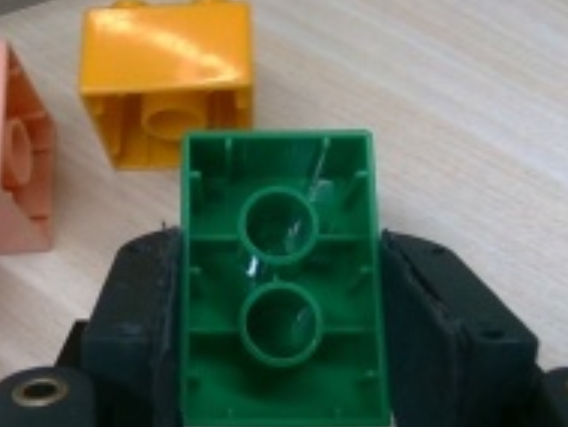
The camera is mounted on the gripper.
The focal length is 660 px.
How much farther the orange brick at (x=169, y=76) is than the spot at pixel (x=395, y=302) from the camera: 30mm.
Looking through the camera, the spot at pixel (x=136, y=46) is about 120mm away.
The spot at pixel (x=353, y=205) lies at roughly 99mm from the camera.
Looking through the camera, the spot at pixel (x=196, y=380) is about 86mm away.
Compared with the spot at pixel (x=211, y=293), the spot at pixel (x=461, y=19) is farther from the lens by 71mm.
The distance from the camera to the spot at pixel (x=386, y=287) is 91mm.
